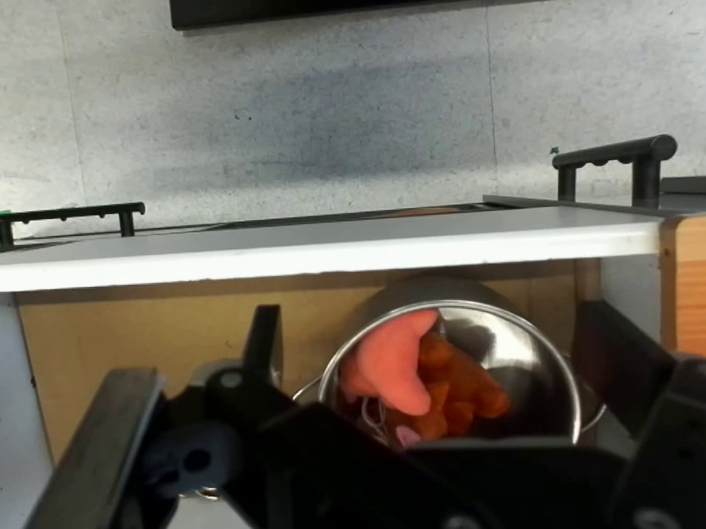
Query: Answer this for the image: the point at (56, 216) closer to the camera than the white sink wall at (284, 254)?
Result: no
Query: Kindly provide the distance between the point at (441, 90) and the point at (406, 342).
Result: Looks like 59.5 cm.
Query: What's the camera depth reading for the point at (603, 157)?
Result: 40.2 cm from the camera.
Query: Report the point-to-point distance between the white sink wall at (284, 254) and the point at (56, 216).
Result: My estimate is 56.2 cm.
Query: When you look at this picture and think about how far things are from the camera, which would you say is nearer, the point at (406, 342) or the point at (441, 90)?
Result: The point at (406, 342) is in front.
Query: How much farther from the camera is the point at (579, 81) than the point at (668, 231)?
Result: About 56.1 cm further away.
Query: Tell me how far into the scene the point at (120, 72) sits, measured from the camera.
Result: Around 80.8 cm.
Query: How far is it from the point at (668, 231) over to the point at (603, 157)?
Result: I'd say 21.9 cm.
